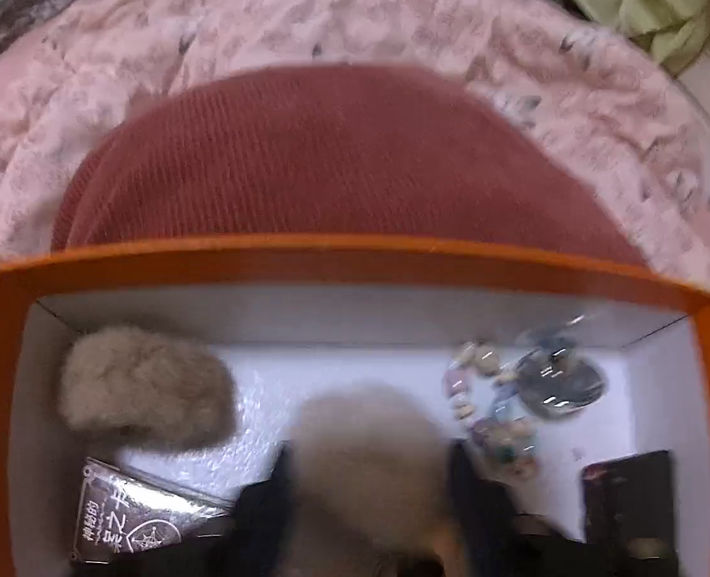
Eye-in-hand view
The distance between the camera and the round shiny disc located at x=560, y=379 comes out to 14.8 cm.
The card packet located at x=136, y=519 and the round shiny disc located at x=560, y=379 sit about 18.0 cm from each other.
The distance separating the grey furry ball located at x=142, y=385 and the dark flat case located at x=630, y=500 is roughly 18.6 cm.
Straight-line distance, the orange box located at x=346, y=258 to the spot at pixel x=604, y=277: 7.8 cm.
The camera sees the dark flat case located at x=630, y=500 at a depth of 11.5 cm.
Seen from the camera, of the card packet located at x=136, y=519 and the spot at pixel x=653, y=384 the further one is the spot at pixel x=653, y=384.
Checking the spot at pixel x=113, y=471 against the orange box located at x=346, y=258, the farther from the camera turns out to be the spot at pixel x=113, y=471.
